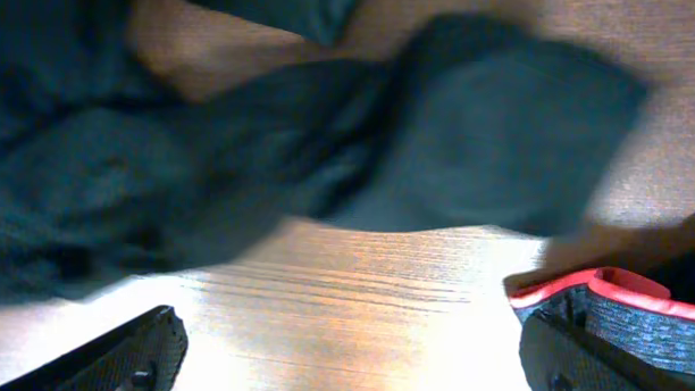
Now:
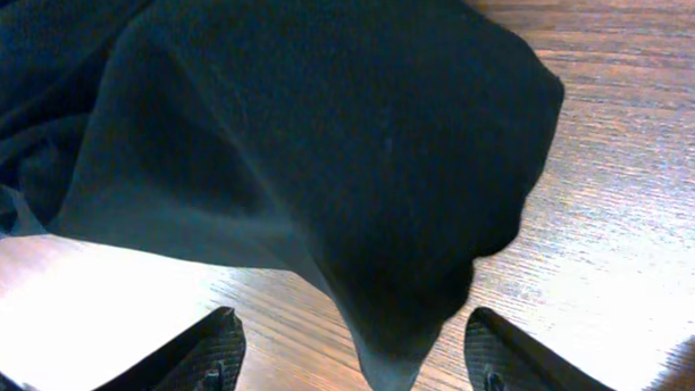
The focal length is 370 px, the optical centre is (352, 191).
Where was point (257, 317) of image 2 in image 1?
[300, 289]
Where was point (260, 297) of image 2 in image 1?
[302, 271]
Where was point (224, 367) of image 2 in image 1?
on the gripper
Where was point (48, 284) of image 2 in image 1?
[62, 334]
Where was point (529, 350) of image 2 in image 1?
on the gripper
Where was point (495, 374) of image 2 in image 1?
on the gripper
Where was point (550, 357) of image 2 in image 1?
on the gripper
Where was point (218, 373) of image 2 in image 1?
on the gripper
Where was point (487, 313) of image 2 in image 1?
on the gripper
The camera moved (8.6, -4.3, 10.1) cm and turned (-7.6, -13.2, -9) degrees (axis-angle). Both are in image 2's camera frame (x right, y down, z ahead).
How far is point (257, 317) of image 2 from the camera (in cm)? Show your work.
Same point in image 1: (300, 289)
Lens distortion: small
With the camera's turn undone = (300, 289) rotated by (7.6, 13.2, 9) degrees = (375, 235)
Disparity in x = 375 - 257 = 118 px
Pixels from centre = 375 - 352 = 23 px
Depth = (focal length × move right - pixels from centre × move ahead) / disparity = (370 × 8.6 - 23 × 10.1) / 118 = (3182 - 232.3) / 118 = 2949.7 / 118 = 25.0 cm
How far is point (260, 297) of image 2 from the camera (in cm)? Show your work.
Same point in image 1: (302, 271)
Lens distortion: small
With the camera's turn undone = (302, 271) rotated by (7.6, 13.2, 9) degrees = (380, 218)
Disparity in x = 380 - 260 = 120 px
Pixels from centre = 380 - 352 = 28 px
Depth = (focal length × move right - pixels from centre × move ahead) / disparity = (370 × 8.6 - 28 × 10.1) / 120 = (3182 - 282.8) / 120 = 2899.2 / 120 = 24.2 cm
